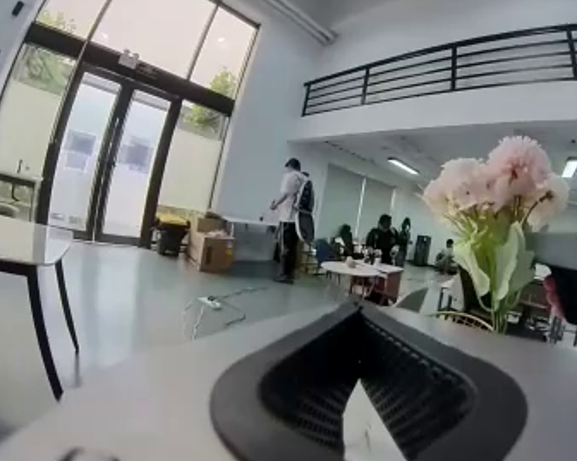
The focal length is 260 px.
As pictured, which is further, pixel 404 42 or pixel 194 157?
pixel 194 157

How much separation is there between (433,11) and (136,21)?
4.731m

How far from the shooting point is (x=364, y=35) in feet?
12.385

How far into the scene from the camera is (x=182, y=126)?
4053 millimetres

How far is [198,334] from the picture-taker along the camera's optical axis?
2055 millimetres

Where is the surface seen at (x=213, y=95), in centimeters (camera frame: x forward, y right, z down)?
(414.3, -137.4, -224.7)

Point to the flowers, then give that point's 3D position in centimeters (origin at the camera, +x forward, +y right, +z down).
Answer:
(491, 188), at (18.6, 18.2, -3.2)

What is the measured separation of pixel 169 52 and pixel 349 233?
17.265 feet

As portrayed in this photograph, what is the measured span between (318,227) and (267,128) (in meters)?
2.429

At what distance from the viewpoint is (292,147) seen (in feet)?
16.323

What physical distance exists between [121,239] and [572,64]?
642.0 cm

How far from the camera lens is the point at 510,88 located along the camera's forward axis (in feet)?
6.077

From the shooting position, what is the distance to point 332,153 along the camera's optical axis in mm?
5598

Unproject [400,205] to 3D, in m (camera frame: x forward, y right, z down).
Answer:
(6.302, 2.903, -0.596)

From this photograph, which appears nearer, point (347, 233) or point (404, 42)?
point (404, 42)

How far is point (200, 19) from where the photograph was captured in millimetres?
3666

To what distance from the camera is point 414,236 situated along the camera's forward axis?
614.8 cm

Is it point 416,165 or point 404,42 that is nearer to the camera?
point 404,42
